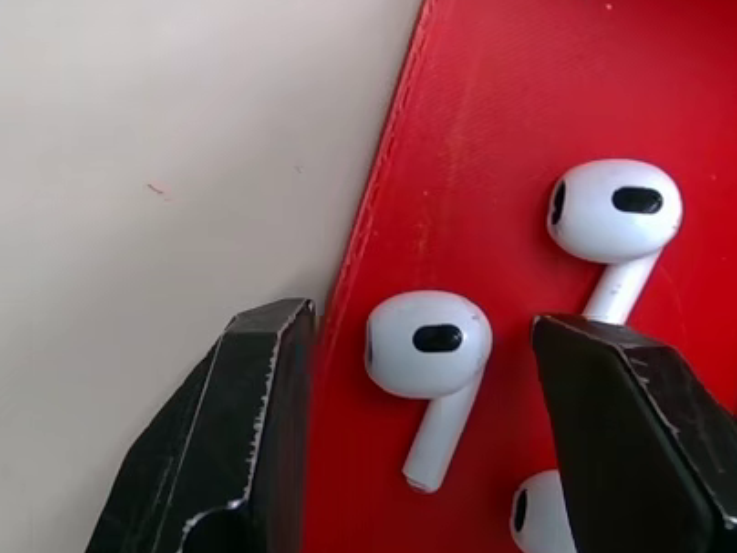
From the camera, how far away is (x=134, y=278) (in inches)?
4.18

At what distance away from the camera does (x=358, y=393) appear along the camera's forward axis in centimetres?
11.1

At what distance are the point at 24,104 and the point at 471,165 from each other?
64 millimetres

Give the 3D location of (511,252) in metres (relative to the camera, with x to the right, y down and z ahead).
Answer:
(0.022, -0.004, 0.111)

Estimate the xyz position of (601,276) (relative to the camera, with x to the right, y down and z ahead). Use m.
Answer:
(0.035, 0.000, 0.110)

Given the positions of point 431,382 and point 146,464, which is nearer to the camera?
point 146,464

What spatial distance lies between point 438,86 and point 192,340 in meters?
0.052

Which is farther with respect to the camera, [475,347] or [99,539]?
[475,347]

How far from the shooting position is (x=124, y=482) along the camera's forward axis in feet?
0.218

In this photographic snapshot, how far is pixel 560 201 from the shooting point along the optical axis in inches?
4.19

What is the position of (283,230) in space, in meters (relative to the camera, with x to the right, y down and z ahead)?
(-0.012, -0.007, 0.108)

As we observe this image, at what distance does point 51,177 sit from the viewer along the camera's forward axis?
10.3 centimetres

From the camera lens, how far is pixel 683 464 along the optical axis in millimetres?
67

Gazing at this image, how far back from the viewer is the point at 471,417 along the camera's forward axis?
11.3 centimetres

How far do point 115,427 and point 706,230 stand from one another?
97 millimetres

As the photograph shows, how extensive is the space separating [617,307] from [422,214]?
0.105ft

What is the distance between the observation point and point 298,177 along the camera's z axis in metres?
0.107

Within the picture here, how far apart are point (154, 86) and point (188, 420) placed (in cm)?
5.2

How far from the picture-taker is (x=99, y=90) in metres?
0.102

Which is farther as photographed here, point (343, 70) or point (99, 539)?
point (343, 70)

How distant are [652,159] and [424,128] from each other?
3.6cm
